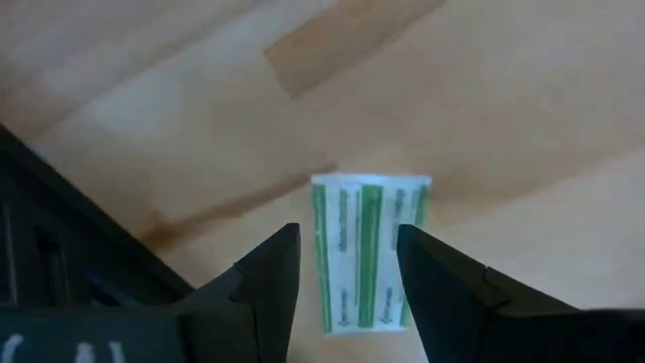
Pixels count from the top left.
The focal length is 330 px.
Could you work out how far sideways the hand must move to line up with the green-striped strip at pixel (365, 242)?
right by 0.007 meters

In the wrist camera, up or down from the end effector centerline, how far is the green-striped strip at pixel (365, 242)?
down by 0.014 meters

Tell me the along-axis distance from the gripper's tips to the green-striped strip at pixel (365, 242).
0.024 meters

